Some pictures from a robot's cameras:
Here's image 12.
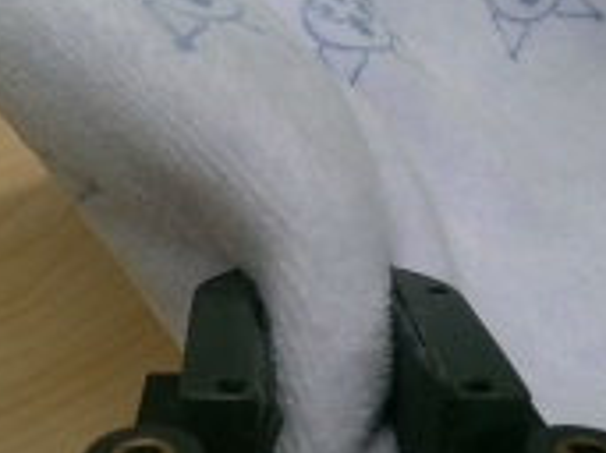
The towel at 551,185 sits 16.2 cm from the camera.
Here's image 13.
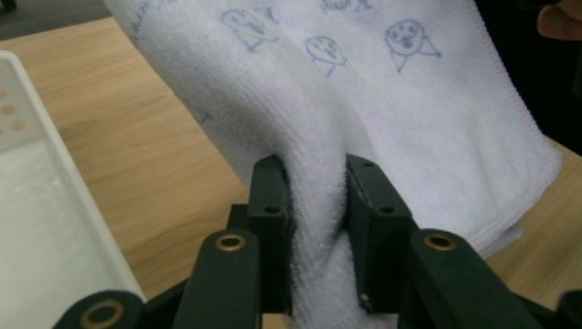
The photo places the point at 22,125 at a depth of 28.6 cm.
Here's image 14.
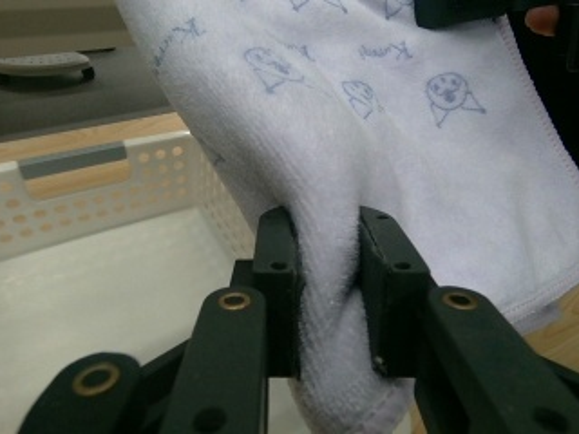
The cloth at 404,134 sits 15.9 cm from the camera.
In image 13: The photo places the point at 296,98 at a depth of 9.3 cm.
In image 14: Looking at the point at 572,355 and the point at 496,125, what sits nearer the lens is the point at 496,125.
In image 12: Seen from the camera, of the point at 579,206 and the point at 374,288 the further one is the point at 579,206.
